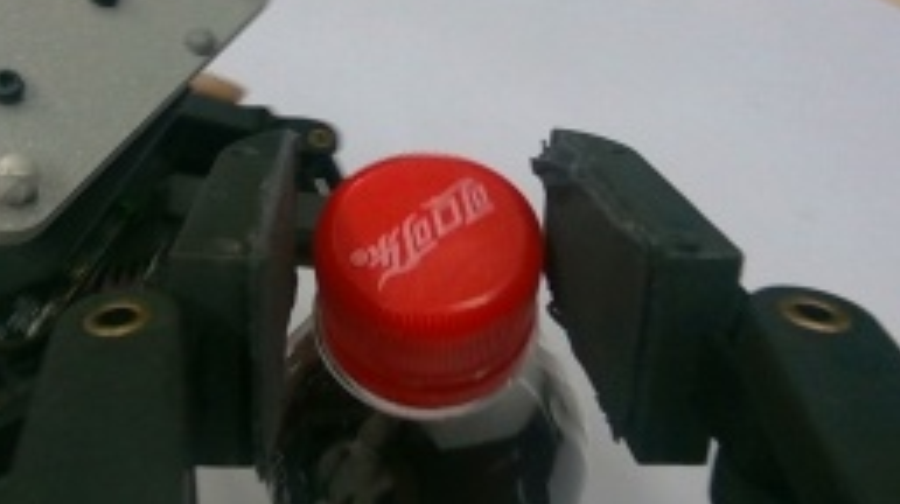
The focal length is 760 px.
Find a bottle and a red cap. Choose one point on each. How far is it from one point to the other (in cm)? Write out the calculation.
Bottle: at (425, 460), depth ≈ 12.5 cm
Red cap: at (425, 229), depth ≈ 11.4 cm
Difference in the image plane ≈ 4.0 cm
Depth difference = 12.5 − 11.4 = 1.1 cm
Total distance = √(difference in the image plane² + depth difference²) = √(4.0² + 1.1²) = 4.1 cm
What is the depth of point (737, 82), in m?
0.361
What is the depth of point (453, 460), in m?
0.125
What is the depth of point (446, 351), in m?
0.103
